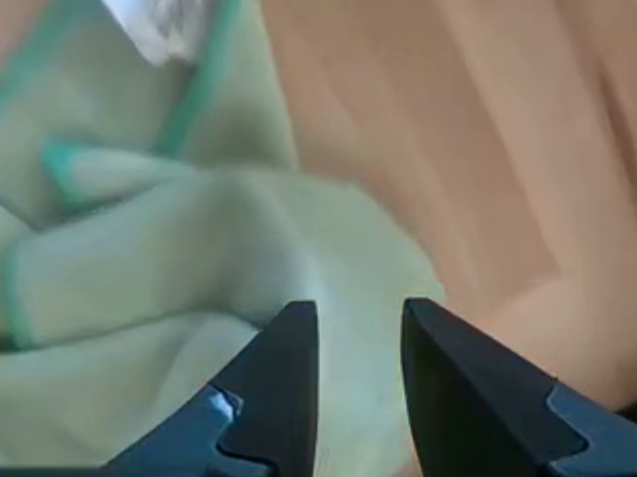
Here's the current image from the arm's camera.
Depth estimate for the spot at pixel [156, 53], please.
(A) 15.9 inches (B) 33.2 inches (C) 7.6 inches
C
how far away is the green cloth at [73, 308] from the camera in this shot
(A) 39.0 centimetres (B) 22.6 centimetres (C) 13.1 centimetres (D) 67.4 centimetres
B
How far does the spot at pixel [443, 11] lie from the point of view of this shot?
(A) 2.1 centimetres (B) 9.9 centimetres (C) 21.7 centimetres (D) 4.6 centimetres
C
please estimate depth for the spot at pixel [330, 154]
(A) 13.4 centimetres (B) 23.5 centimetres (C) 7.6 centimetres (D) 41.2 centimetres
B
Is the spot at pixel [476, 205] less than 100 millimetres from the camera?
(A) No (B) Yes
A
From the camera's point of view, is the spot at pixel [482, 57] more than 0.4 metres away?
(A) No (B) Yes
A
